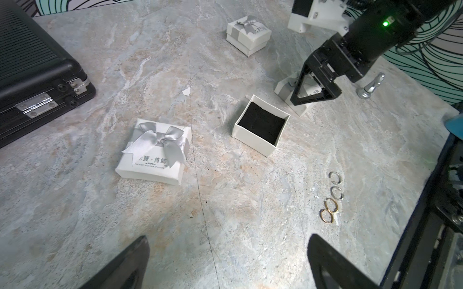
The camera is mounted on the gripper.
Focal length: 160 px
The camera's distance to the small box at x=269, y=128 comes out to 27.7 cm.
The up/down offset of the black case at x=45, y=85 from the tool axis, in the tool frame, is 6.0 cm up.
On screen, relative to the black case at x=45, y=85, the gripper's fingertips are lower.
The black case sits 20.9 cm from the camera.
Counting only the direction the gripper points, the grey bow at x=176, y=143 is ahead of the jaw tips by 12.9 cm.
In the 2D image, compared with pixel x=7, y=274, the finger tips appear higher.
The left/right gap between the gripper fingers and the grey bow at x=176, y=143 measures 6.8 cm left.
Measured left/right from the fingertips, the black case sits 23.5 cm left.
